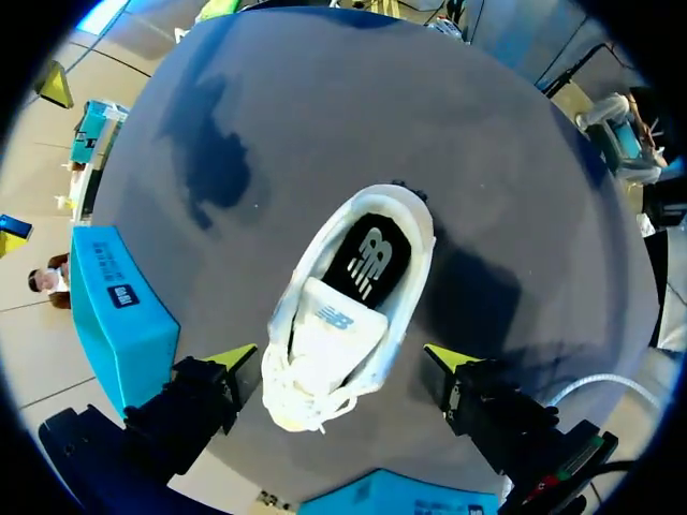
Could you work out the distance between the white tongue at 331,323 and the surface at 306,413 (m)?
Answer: 0.090
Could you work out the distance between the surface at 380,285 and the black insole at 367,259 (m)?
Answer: 0.026
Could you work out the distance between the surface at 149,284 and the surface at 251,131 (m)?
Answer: 0.336
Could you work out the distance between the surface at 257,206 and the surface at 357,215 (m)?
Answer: 0.165
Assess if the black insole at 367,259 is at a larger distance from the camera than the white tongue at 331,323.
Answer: Yes
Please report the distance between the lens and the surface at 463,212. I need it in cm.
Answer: 21.4
